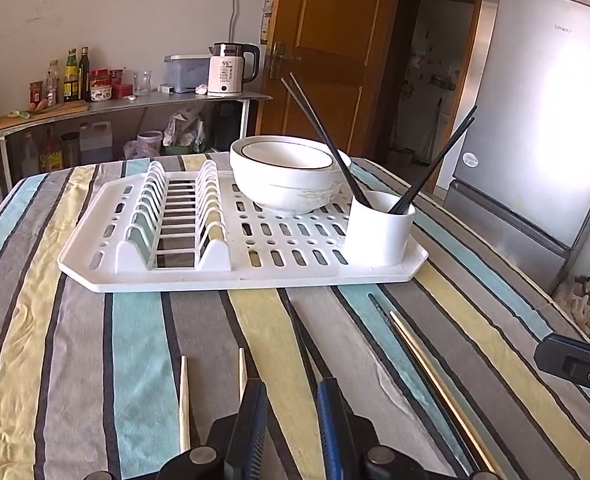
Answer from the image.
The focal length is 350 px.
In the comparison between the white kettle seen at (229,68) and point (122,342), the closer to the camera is point (122,342).
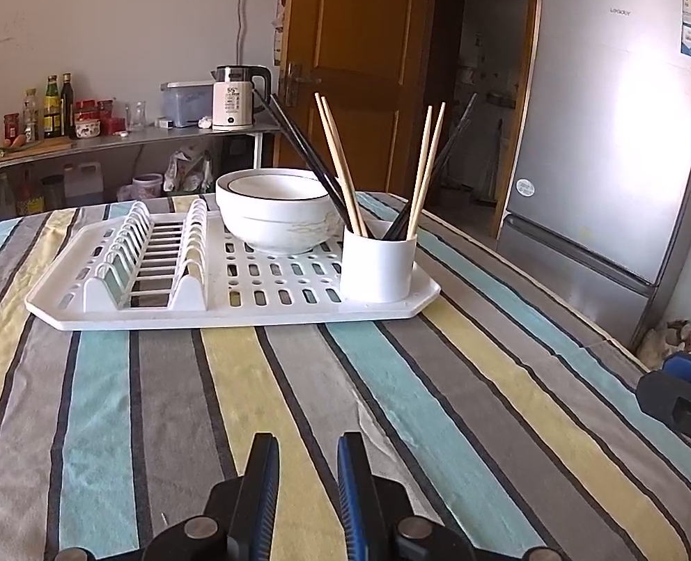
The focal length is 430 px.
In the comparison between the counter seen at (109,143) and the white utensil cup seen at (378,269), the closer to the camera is the white utensil cup.
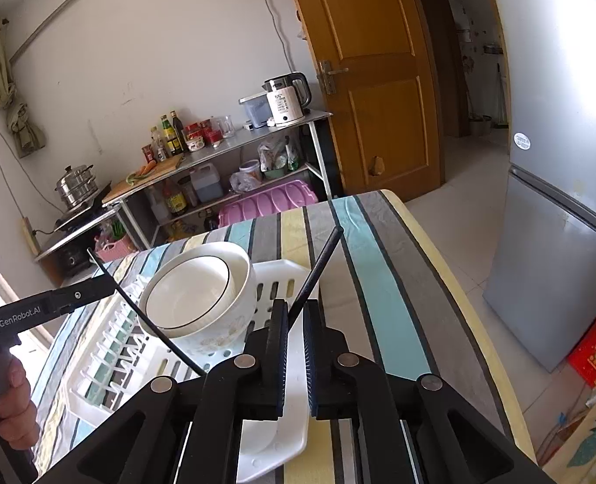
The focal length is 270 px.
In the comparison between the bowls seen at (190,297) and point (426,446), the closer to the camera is point (426,446).
